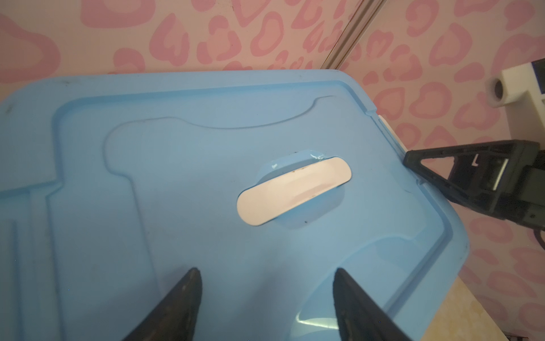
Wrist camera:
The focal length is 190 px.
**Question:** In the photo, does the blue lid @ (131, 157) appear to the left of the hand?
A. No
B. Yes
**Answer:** B. Yes

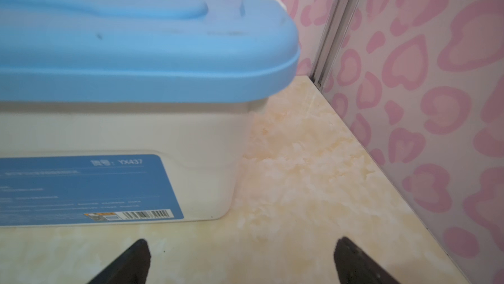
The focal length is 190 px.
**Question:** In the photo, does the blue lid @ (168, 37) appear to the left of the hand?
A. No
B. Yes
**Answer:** B. Yes

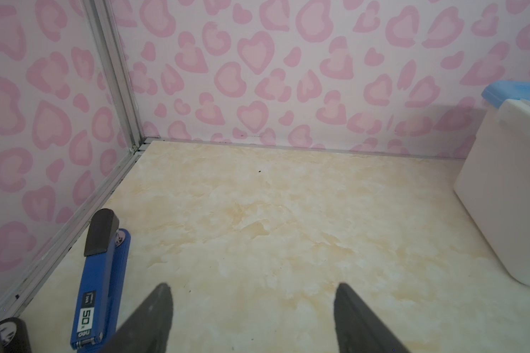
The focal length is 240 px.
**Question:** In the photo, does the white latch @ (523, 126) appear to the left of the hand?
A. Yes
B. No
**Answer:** B. No

